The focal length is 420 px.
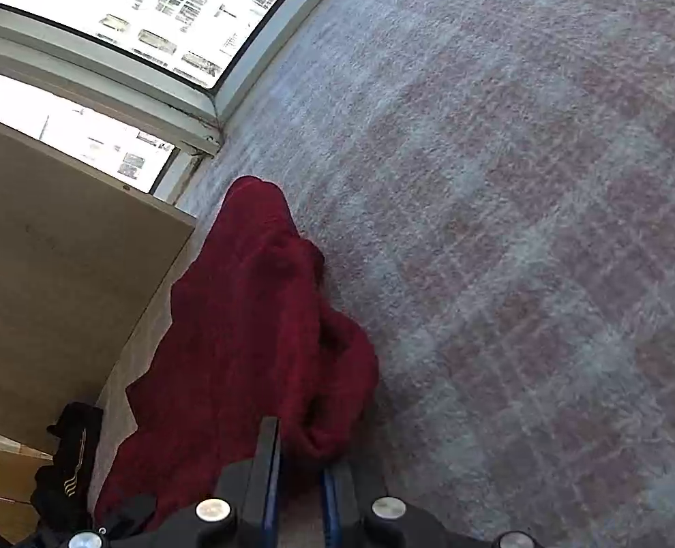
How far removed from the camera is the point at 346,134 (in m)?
0.222

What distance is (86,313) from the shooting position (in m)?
0.367

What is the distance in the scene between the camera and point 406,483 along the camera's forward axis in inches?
4.60

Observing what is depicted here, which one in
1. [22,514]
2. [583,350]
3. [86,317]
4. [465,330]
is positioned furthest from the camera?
[22,514]

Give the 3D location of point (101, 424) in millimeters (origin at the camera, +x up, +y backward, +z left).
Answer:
(-177, -424, 284)

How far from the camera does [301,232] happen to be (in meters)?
0.220

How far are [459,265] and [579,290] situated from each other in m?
0.044

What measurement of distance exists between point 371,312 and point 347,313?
0.046 ft

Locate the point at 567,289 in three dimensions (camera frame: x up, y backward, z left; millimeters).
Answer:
(-3, -103, -63)

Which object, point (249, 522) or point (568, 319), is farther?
point (568, 319)

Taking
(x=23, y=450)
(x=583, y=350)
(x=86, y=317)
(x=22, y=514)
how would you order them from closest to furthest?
(x=583, y=350)
(x=86, y=317)
(x=22, y=514)
(x=23, y=450)

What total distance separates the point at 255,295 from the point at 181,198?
35.0 cm

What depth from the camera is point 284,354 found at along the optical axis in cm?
13.8

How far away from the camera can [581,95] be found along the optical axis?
117 mm

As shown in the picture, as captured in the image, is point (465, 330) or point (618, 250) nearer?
point (618, 250)

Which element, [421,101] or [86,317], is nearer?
[421,101]

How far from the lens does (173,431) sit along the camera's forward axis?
20.8 cm

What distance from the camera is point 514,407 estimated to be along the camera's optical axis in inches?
4.02

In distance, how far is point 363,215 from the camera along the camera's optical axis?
18.6 cm

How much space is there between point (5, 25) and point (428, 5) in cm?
35.0

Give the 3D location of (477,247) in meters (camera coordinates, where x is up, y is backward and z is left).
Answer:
(0.009, -0.133, -0.046)

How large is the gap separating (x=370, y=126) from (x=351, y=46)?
0.334 ft
